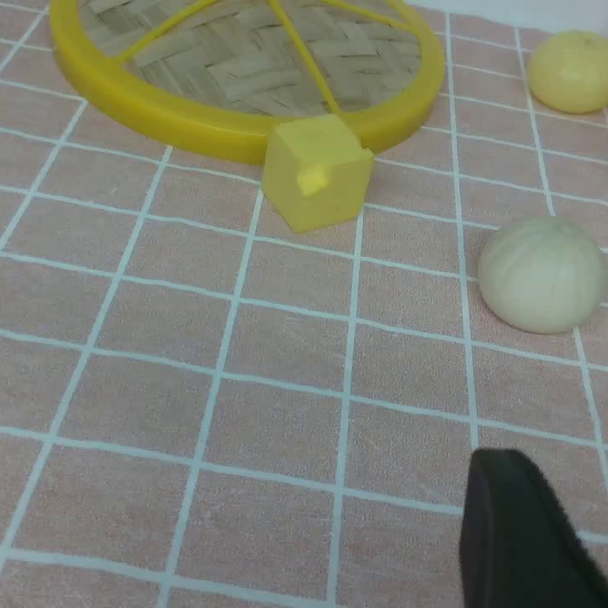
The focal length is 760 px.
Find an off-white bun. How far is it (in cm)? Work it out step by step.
Position in the image: (541, 274)
Endpoints: (477, 275), (606, 275)
Apparent span = 606 − 477 = 129 px
True span ≈ 5.2 cm
Distance from the camera = focal length × true span / apparent span = 760 × 5.2 / 129 = 30.6 cm
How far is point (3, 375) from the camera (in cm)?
27.3
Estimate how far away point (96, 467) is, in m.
0.253
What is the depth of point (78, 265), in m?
0.319
